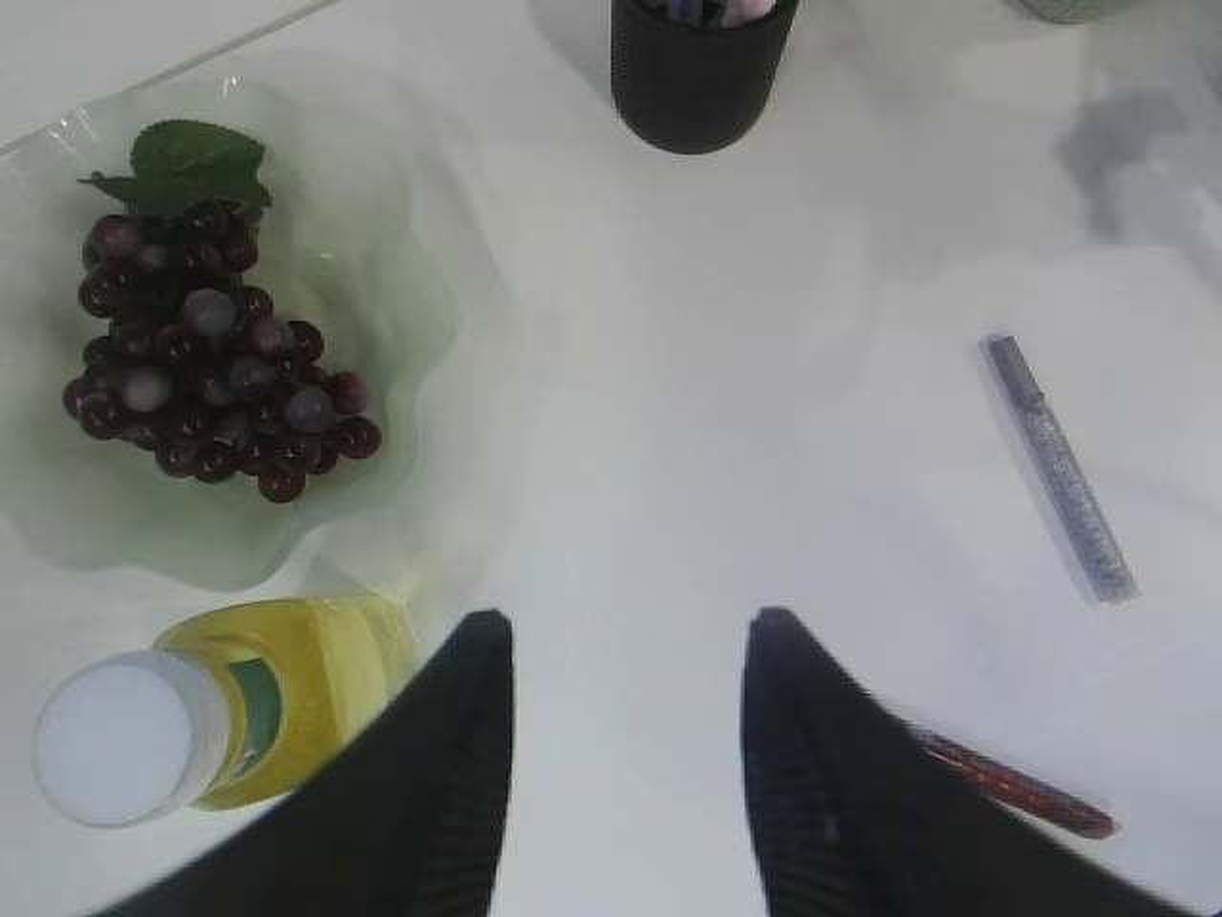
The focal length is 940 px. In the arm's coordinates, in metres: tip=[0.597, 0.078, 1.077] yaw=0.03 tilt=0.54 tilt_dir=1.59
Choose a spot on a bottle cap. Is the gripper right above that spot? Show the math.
Bottle cap: pixel (134, 734)
Going straight down, the gripper lands at: (613, 613)
Error right in the image ≈ -0.114 m
Error up in the image ≈ -0.024 m
Image right, in the arm's axes = (cos(yaw), sin(yaw)) = (cos(0.03), sin(0.03)) = (1.000, 0.030)
Image up, in the arm's axes = (-sin(yaw), cos(yaw)) = (-0.030, 1.000)
Move = error right × image right + error up × image up = -0.114 × (1.000, 0.030) + (-0.024) × (-0.030, 1.000) = (-0.113, -0.027) m
Target = tip + move = (0.597, 0.078) + (-0.113, -0.027) = (0.484, 0.051) m
Distance to move = √((-0.113)² + (-0.027)²) = 0.116 m
Lined up (within 0.02 m)? 0.116 ≥ 0.02, so no
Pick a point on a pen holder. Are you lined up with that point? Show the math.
Pen holder: pixel (690, 86)
Going straight down, the gripper lands at: (613, 613)
Error right in the image ≈ 0.030 m
Error up in the image ≈ 0.227 m
Image right, in the arm's axes = (cos(yaw), sin(yaw)) = (cos(0.03), sin(0.03)) = (1.000, 0.030)
Image up, in the arm's axes = (-sin(yaw), cos(yaw)) = (-0.030, 1.000)
Move = error right × image right + error up × image up = 0.030 × (1.000, 0.030) + 0.227 × (-0.030, 1.000) = (0.023, 0.228) m
Target = tip + move = (0.597, 0.078) + (0.023, 0.228) = (0.620, 0.306) m
Distance to move = √(0.023² + 0.228²) = 0.229 m
Lined up (within 0.02 m)? 0.229 ≥ 0.02, so no
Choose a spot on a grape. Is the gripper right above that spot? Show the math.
Grape: pixel (308, 411)
Going straight down, the gripper lands at: (613, 613)
Error right in the image ≈ -0.122 m
Error up in the image ≈ 0.079 m
Image right, in the arm's axes = (cos(yaw), sin(yaw)) = (cos(0.03), sin(0.03)) = (1.000, 0.030)
Image up, in the arm's axes = (-sin(yaw), cos(yaw)) = (-0.030, 1.000)
Move = error right × image right + error up × image up = -0.122 × (1.000, 0.030) + 0.079 × (-0.030, 1.000) = (-0.124, 0.075) m
Target = tip + move = (0.597, 0.078) + (-0.124, 0.075) = (0.473, 0.153) m
Distance to move = √((-0.124)² + 0.075²) = 0.145 m
Lined up (within 0.02 m)? 0.145 ≥ 0.02, so no
